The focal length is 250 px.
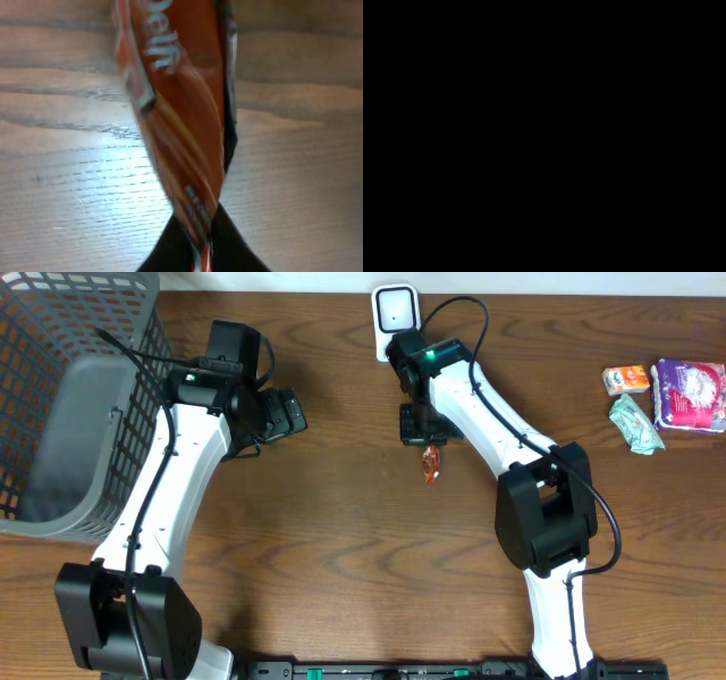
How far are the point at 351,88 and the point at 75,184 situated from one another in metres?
0.163

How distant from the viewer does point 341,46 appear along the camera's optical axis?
120 mm

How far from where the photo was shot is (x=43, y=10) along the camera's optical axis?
0.344ft

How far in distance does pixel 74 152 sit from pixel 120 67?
0.052 m

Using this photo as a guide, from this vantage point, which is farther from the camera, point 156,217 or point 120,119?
point 156,217

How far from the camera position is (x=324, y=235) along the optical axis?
0.571ft

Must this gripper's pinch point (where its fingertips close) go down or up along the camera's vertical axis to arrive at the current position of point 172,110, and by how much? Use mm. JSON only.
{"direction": "up", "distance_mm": 43}

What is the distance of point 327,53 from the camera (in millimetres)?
121

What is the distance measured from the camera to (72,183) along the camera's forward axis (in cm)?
14.0

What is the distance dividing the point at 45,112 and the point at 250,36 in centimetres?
10.6

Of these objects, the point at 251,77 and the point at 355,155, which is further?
the point at 355,155

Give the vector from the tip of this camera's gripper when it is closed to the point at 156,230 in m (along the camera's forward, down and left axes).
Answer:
(0.064, 0.027, 0.020)

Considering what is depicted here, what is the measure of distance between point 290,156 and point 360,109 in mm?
47

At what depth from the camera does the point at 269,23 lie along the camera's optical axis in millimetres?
113

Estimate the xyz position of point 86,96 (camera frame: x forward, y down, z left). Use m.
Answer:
(0.121, -0.019, 0.046)

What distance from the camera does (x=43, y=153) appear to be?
5.16 inches

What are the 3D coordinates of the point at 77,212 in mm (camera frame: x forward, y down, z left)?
(148, 45, 61)

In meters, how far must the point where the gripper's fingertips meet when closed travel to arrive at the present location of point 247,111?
0.067

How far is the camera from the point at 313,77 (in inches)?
4.94

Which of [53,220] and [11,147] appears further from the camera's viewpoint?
[53,220]

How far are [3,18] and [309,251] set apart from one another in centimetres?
23.1

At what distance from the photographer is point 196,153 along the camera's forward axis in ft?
0.271

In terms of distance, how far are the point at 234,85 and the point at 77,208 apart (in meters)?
0.114

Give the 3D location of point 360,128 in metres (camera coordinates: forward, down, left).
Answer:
(0.140, -0.005, -0.107)

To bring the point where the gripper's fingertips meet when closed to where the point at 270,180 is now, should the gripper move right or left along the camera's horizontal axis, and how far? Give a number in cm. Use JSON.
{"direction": "right", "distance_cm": 5.1}
